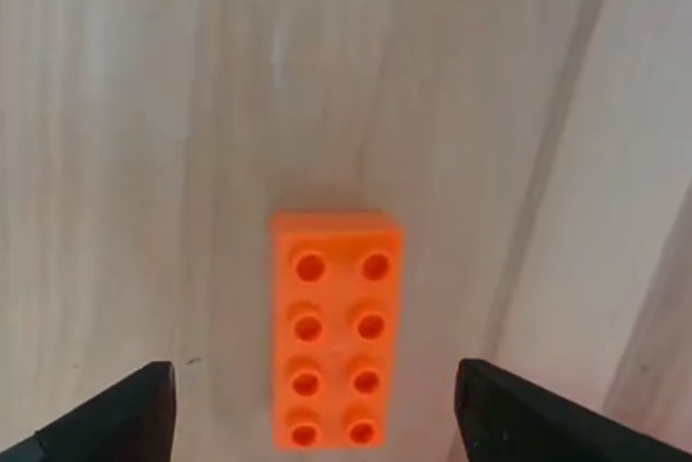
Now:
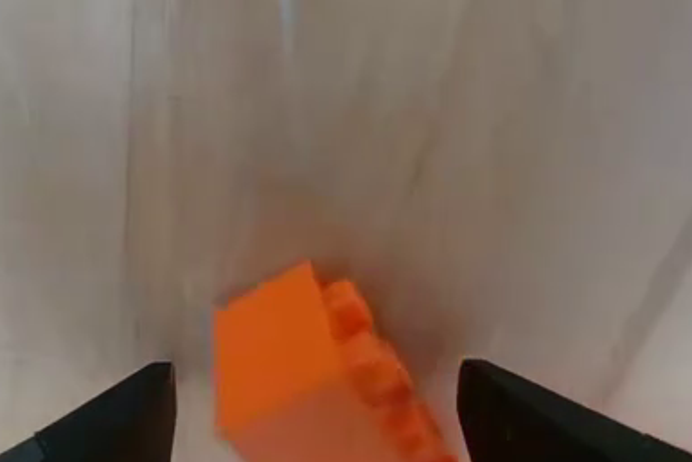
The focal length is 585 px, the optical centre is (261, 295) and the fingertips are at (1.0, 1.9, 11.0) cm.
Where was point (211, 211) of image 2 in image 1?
[236, 191]
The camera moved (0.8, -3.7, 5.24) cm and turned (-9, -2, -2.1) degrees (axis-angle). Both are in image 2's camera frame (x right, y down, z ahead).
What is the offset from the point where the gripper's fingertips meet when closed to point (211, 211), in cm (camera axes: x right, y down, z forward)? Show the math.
In image 1: (236, 191)
Lens distortion: small
Without the rotation = (236, 191) rotated by (9, 2, 2.1) degrees = (262, 92)
Disparity in y = 92 - 211 = -119 px
Pixels from centre = 92 - 295 = -203 px
Depth = (focal length * move down - pixels from centre * move ahead) / disparity = (585 * (-3.7) - (-203) * 5.24) / (-119) = (-2164.5 - (-1063.72)) / (-119) = -1100.78 / (-119) = 9.3 cm
Right of the camera = (x - centre x) * depth / focal length = (211 - 261) * 9.3 / 585 = -0.8 cm
Down from the camera = (y - centre y) * depth / focal length = (211 - 295) * 9.3 / 585 = -1.3 cm
Offset = (right, down, depth) - fingertips = (-0.8, -1.3, 9.3) - (1.0, 1.9, 11.0) = (-1.8, -3.2, -1.7) cm
Would the fingertips close on that exact spot? no
